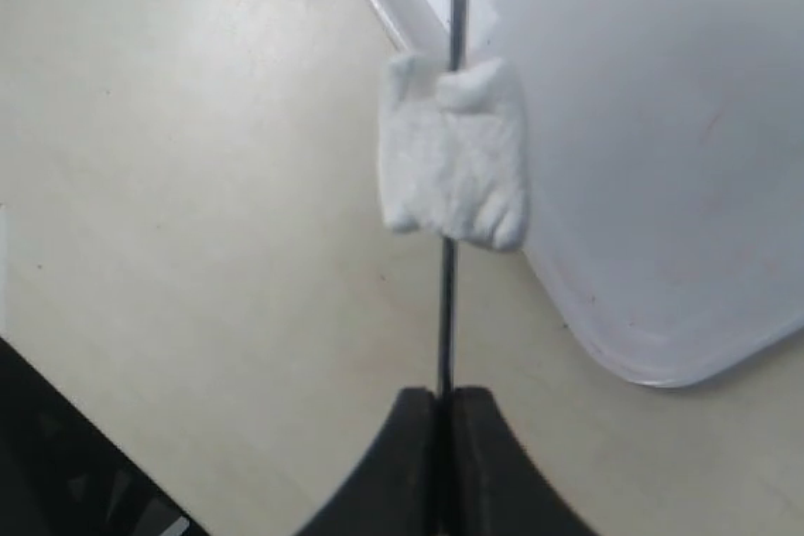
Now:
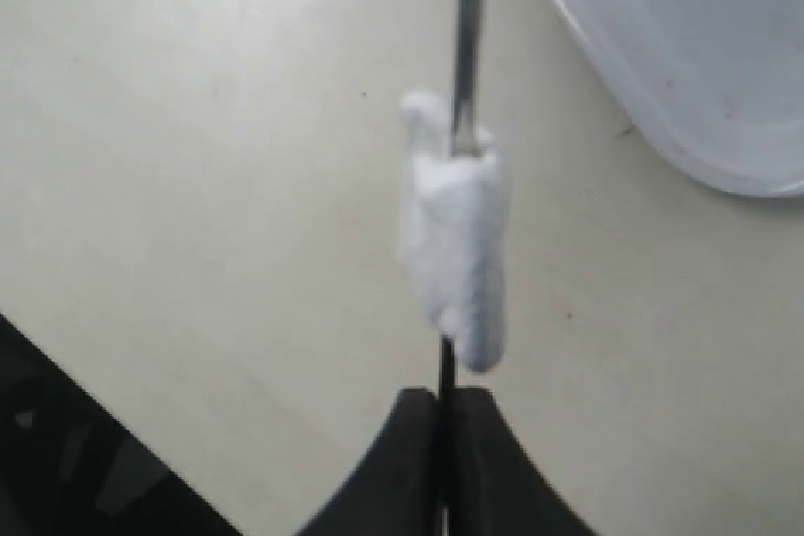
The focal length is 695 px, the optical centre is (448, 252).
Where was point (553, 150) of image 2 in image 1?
[510, 335]
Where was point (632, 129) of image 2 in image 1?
[565, 327]
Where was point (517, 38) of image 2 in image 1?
[486, 252]
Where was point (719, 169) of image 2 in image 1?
[623, 363]
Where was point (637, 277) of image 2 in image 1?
[568, 434]
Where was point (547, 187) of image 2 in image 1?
[506, 361]
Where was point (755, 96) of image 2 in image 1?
[648, 314]
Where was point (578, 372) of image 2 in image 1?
hidden
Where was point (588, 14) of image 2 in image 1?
[536, 243]
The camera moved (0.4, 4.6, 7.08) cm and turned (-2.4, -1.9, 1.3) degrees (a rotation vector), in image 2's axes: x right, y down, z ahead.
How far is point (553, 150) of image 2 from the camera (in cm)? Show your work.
In image 1: (510, 335)
Lens distortion: small
Corrected for the turn = (510, 335) rotated by (2.4, 1.9, -1.3) degrees = (535, 304)
Disparity in y = 304 - 150 = 154 px
Pixels from centre = 304 - 252 = 52 px
Depth = (focal length * move down - pixels from centre * move ahead) / disparity = (695 * 4.6 - 52 * 7.08) / 154 = (3197 - 368.16) / 154 = 2828.84 / 154 = 18.4 cm
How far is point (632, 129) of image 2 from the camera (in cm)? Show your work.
In image 1: (565, 327)
Lens distortion: small
Corrected for the turn = (565, 327) rotated by (2.4, 1.9, -1.3) degrees = (590, 295)
Disparity in y = 295 - 129 = 166 px
Pixels from centre = 295 - 252 = 43 px
Depth = (focal length * move down - pixels from centre * move ahead) / disparity = (695 * 4.6 - 43 * 7.08) / 166 = (3197 - 304.44) / 166 = 2892.56 / 166 = 17.4 cm
